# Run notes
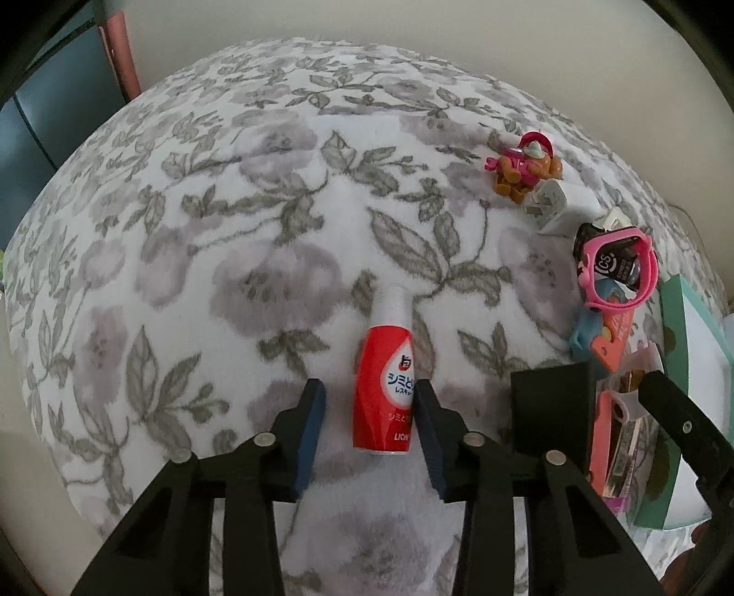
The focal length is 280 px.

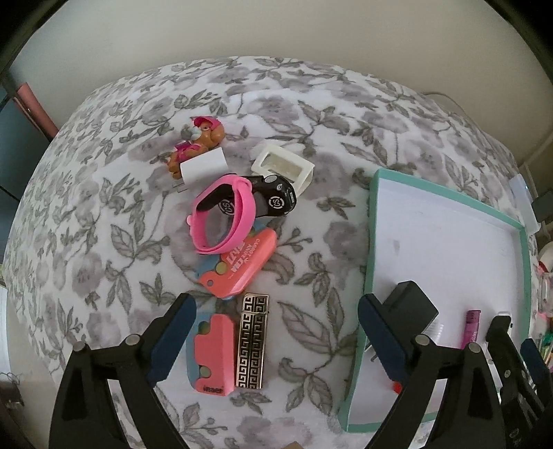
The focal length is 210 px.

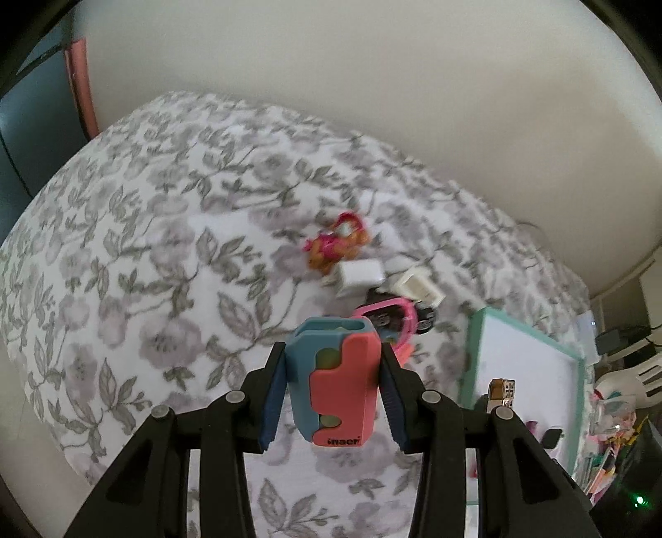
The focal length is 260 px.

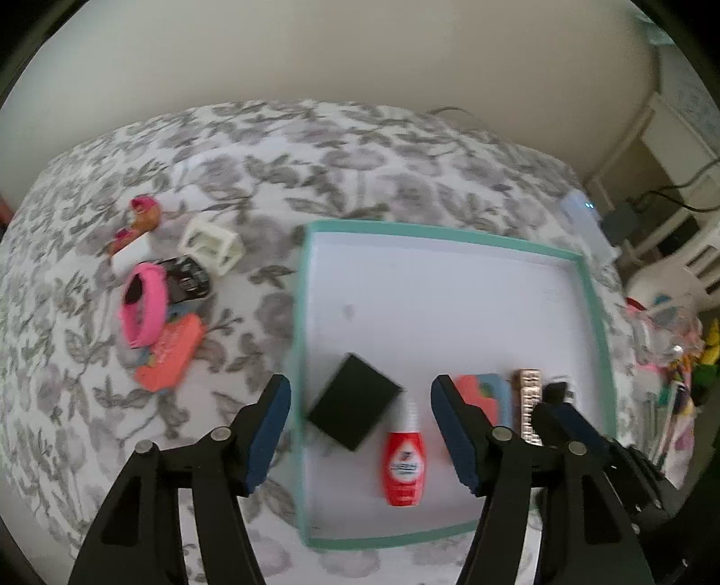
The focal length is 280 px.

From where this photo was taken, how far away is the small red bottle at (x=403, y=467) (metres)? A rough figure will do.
Around 0.15 meters.
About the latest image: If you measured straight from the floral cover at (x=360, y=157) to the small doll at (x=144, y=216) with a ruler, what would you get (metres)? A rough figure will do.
Looks like 0.24 meters.
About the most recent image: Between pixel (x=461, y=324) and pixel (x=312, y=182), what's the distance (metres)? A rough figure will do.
Around 0.20 meters.
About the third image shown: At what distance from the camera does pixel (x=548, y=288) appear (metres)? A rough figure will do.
0.35 meters.
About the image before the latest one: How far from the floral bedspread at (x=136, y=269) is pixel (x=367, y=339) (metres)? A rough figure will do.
Somewhere around 0.28 meters.
